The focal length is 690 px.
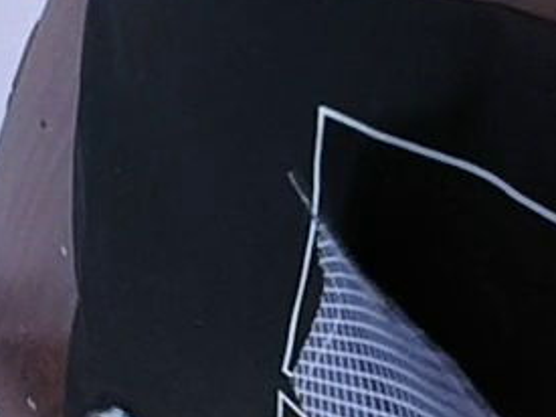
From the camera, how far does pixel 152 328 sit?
234 millimetres

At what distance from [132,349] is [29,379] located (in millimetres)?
197

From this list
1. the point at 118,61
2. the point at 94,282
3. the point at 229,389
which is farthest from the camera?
the point at 94,282

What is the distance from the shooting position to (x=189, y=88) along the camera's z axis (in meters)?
0.189

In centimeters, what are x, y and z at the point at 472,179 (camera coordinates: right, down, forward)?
(3.5, -0.5, 11.9)

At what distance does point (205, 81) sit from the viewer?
182mm

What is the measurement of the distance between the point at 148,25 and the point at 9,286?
29.3 cm

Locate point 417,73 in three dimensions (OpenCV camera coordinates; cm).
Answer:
(2.6, -2.5, 12.5)

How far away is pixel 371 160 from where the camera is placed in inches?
5.43

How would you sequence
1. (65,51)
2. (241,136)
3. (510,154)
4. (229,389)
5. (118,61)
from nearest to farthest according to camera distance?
(510,154) < (241,136) < (229,389) < (118,61) < (65,51)

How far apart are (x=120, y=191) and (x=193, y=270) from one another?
0.048 metres

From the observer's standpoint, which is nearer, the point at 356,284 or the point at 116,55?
the point at 356,284

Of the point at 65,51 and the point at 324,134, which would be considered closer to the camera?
the point at 324,134

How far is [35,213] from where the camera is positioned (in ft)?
1.228

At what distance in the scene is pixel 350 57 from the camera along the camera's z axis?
0.453ft

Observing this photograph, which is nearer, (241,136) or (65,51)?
(241,136)

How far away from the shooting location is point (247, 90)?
0.168 m

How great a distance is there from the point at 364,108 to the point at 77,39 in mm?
219

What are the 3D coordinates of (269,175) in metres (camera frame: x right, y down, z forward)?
(-0.002, -0.008, 0.166)

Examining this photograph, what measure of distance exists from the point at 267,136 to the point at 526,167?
71 mm

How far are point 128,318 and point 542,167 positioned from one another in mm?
179

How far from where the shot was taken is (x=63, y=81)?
32.9 centimetres

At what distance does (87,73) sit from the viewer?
24.2 centimetres
